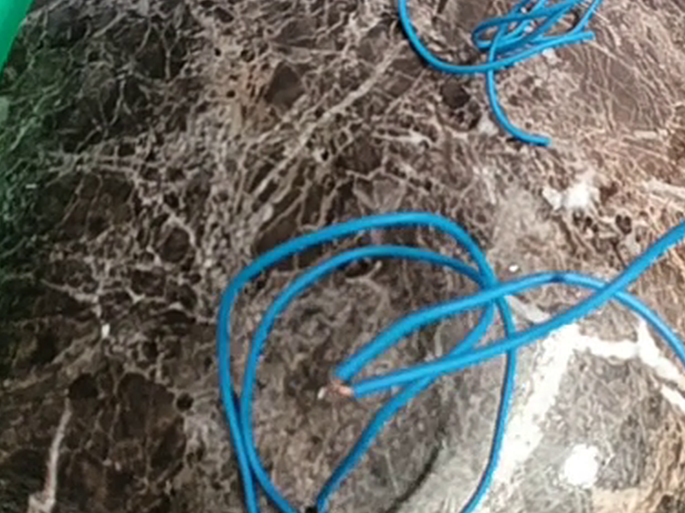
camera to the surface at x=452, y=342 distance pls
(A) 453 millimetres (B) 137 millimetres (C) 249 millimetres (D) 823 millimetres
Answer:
(B)
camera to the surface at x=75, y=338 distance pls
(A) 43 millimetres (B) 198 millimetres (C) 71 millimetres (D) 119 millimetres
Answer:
(D)
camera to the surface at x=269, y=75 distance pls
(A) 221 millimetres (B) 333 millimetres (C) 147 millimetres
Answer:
(C)
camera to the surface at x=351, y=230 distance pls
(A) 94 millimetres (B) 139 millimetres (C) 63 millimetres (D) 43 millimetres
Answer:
(B)
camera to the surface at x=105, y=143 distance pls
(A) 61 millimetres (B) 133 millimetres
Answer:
(B)
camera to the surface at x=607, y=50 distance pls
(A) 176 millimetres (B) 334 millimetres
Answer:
(A)
